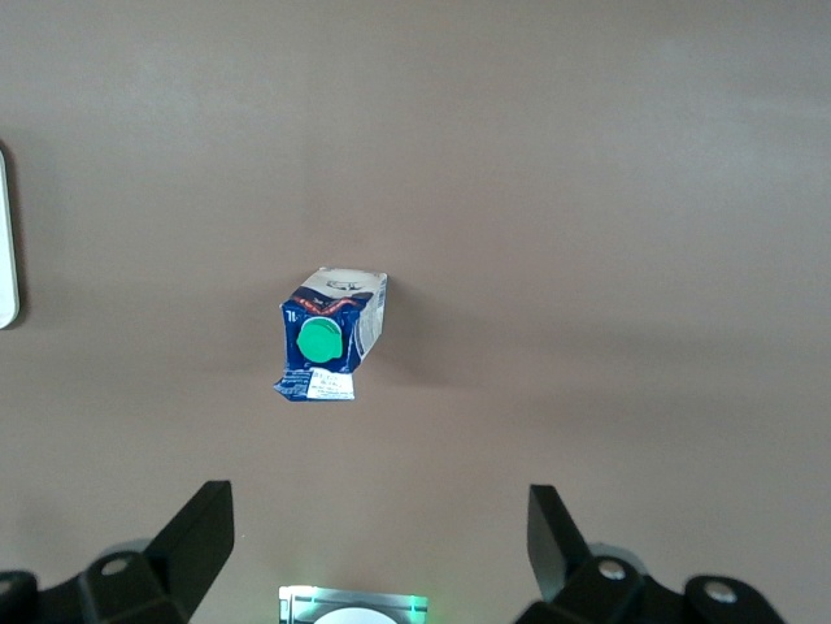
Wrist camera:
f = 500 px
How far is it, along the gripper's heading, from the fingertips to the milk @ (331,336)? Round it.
21 cm
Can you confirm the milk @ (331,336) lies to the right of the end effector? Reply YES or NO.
NO
